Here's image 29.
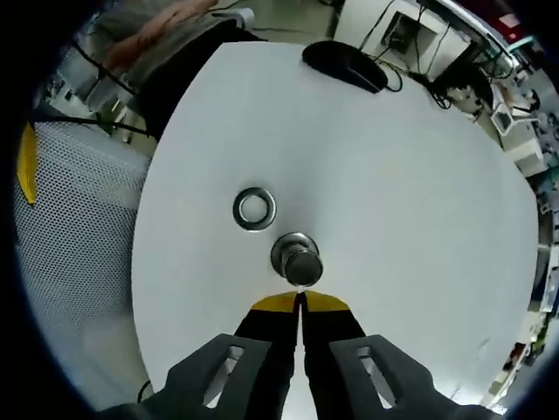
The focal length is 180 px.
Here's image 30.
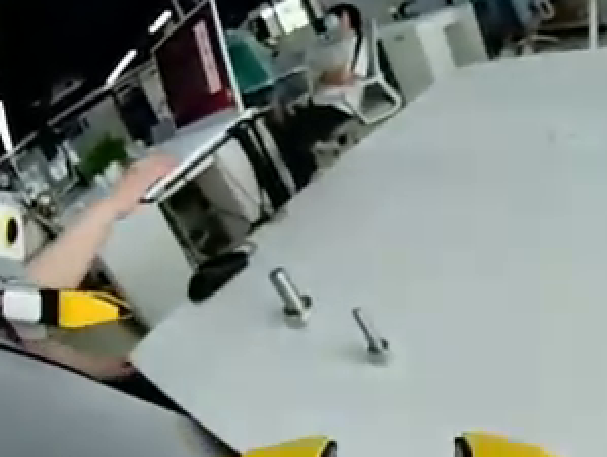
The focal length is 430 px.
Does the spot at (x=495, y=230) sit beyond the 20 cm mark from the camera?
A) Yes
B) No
A)

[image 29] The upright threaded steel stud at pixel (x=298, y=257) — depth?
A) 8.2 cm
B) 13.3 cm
A)

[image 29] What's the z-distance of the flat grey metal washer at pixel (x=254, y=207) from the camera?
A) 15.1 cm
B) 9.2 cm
A)

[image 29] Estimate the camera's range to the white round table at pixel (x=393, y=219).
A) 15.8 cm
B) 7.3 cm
A)

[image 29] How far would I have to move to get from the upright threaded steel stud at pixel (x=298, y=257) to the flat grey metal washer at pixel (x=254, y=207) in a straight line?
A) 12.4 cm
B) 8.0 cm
B)

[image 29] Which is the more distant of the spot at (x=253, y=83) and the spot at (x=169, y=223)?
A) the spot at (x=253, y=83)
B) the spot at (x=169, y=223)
A)

